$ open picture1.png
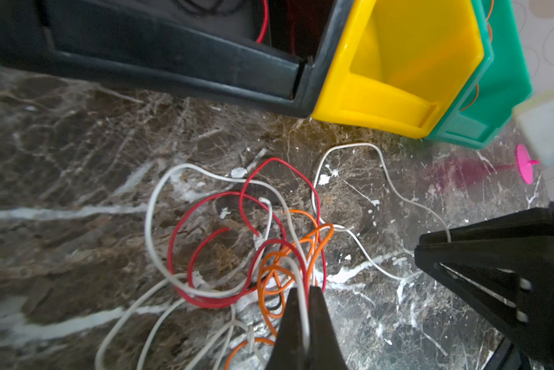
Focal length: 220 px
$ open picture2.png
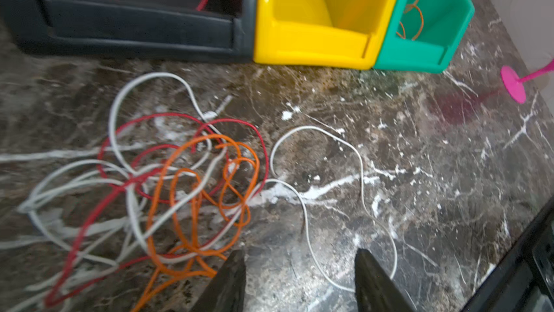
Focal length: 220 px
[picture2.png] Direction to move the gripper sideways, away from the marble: left.
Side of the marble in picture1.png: left.
